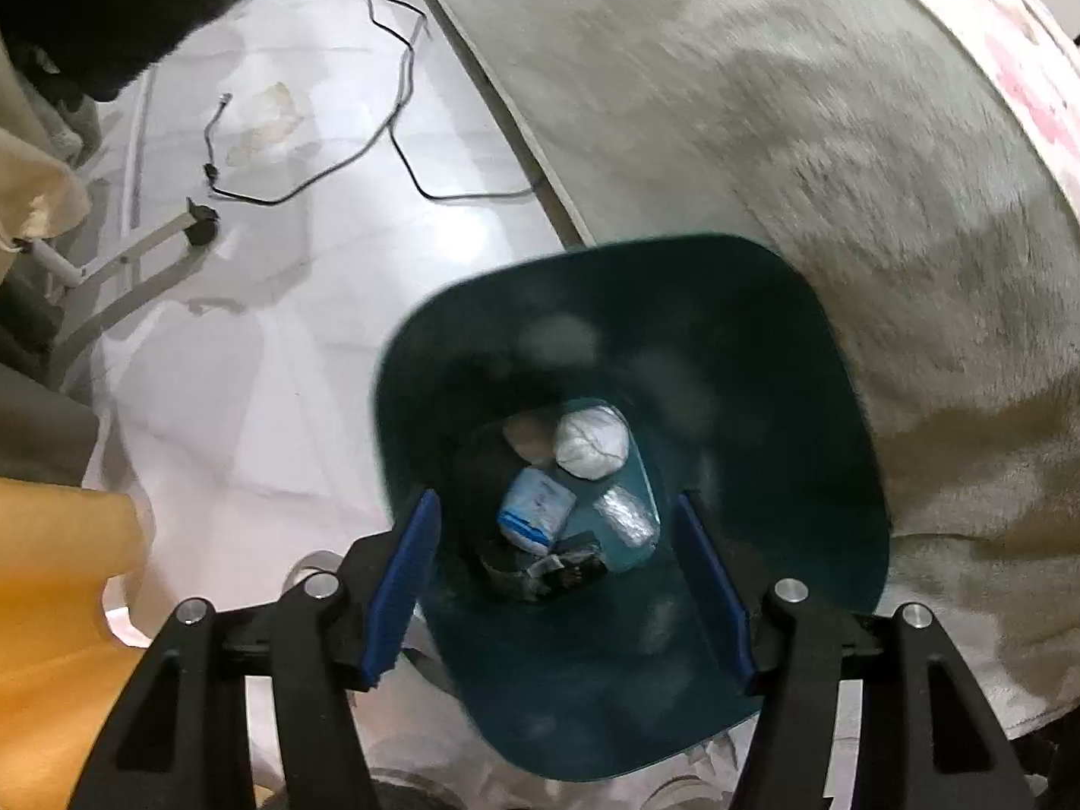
Query: Is a finger opening of 93 millimetres wide enough for the white crumpled wad?
1: Yes
2: No
Result: 1
Query: The dark teal trash bin at pixel (798, 345) stays put; to reach it, must the white crumpled wad move farther from the camera or closer to it?
1: closer
2: farther
Result: 1
Query: The white crumpled wad is the target. Which way does the dark teal trash bin at pixel (798, 345) have to move in the image to reach it, right or left?
1: left
2: right
Result: 1
Query: As seen in the frame, should the blue-and-white packet be carried up or down to reach the dark teal trash bin at pixel (798, 345)?
1: down
2: up
Result: 2
